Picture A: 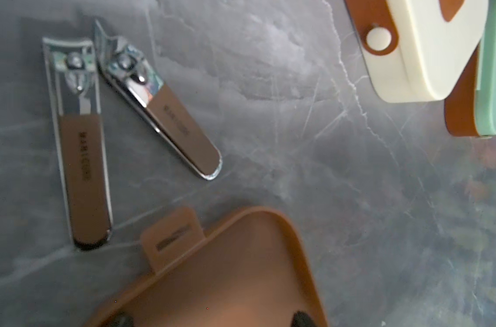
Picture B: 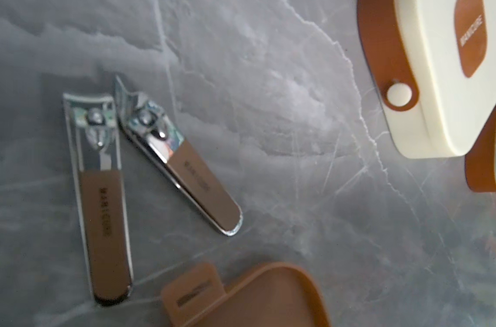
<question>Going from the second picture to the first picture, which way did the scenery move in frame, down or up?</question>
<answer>Up</answer>
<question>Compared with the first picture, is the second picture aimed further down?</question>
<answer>No</answer>
